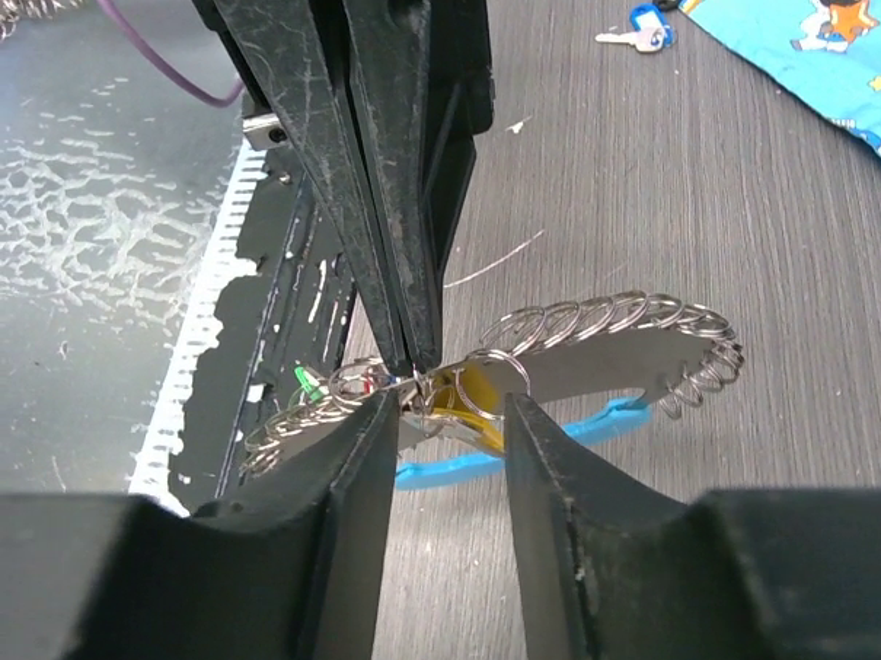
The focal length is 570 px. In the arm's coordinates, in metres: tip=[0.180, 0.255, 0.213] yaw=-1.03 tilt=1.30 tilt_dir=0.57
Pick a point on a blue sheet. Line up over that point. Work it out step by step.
Blue sheet: at (846, 44)
Going straight down, the gripper lands at: (456, 416)
Error right in the picture ≈ 0.259 m
Error up in the picture ≈ 0.309 m
Picture right, in the arm's axes = (cos(yaw), sin(yaw)) = (cos(-1.03), sin(-1.03)) = (0.515, -0.857)
Picture up, in the arm's axes = (-sin(yaw), cos(yaw)) = (0.857, 0.515)
Move = error right * picture right + error up * picture up = 0.259 * (0.515, -0.857) + 0.309 * (0.857, 0.515) = (0.398, -0.063) m
Target = tip + move = (0.180, 0.255) + (0.398, -0.063) = (0.578, 0.192) m
Length of the move = sqrt(0.398^2 + (-0.063)^2) = 0.403 m
Already lined up (within 0.02 m)? 0.403 >= 0.02, so no
